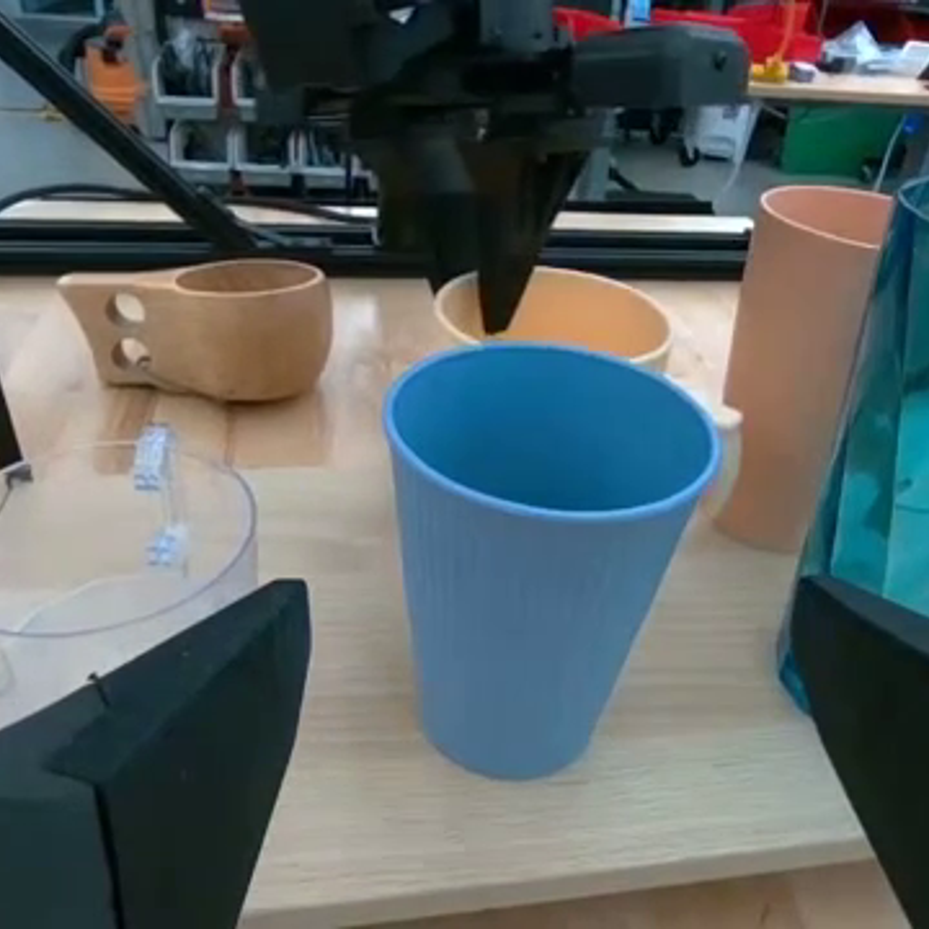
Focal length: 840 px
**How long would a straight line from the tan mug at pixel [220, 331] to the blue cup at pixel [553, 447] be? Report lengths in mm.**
About 273 millimeters apart.

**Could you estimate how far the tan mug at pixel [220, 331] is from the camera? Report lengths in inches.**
18.0 inches, roughly.

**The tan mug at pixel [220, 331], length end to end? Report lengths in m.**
My estimate is 0.144 meters.

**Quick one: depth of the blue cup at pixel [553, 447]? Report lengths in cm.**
I'd estimate 24.8 centimeters.

